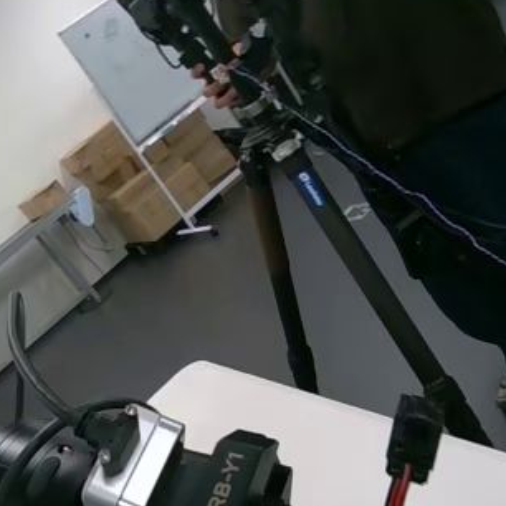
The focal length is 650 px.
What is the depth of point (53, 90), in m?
5.409
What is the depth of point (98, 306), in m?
5.291
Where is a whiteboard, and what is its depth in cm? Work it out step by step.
Location: (128, 73)
Opposite edges: (88, 15), (171, 118)
Size in the image = √((171 - 88)² + (118 - 15)²) = 132 px
Real size ≈ 92.5 cm
Distance = focal length × real size / size in the image = 650 × 92.5 / 132 = 455.5 cm
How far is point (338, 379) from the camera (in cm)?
240.9
